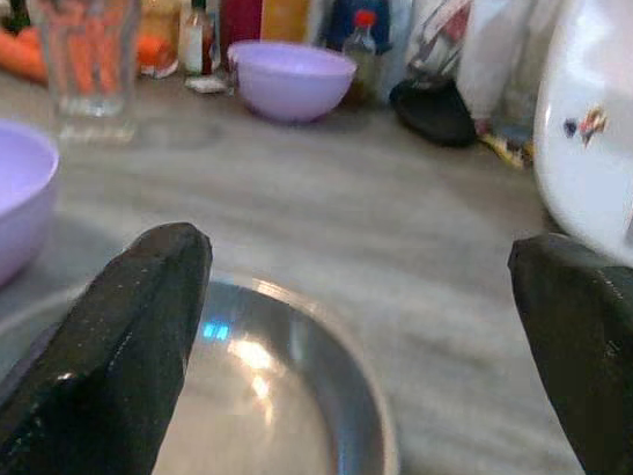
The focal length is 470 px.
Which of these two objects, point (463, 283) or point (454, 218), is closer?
point (463, 283)

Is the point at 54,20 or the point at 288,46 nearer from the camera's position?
the point at 54,20

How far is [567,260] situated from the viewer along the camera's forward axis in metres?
0.081

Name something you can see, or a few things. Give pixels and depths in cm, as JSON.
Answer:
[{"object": "steel bowl", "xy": [270, 416], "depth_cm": 18.1}]

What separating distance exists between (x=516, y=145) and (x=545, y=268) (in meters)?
0.482

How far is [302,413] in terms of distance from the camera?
179mm

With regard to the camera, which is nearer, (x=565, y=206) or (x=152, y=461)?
(x=152, y=461)

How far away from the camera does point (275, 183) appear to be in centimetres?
38.5

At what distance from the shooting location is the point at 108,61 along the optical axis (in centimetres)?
36.2

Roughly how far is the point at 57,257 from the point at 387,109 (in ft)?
1.449

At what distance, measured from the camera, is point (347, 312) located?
26.1 centimetres

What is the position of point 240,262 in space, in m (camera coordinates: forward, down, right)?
(0.288, 0.015, -0.046)

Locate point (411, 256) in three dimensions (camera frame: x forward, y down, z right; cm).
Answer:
(31.8, 1.3, 6.5)

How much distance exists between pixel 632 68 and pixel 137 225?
0.367 metres

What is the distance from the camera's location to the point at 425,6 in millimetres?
535

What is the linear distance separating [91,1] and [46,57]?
0.199ft

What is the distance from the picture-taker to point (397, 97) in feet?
1.774

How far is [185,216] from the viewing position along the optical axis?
1.067 feet
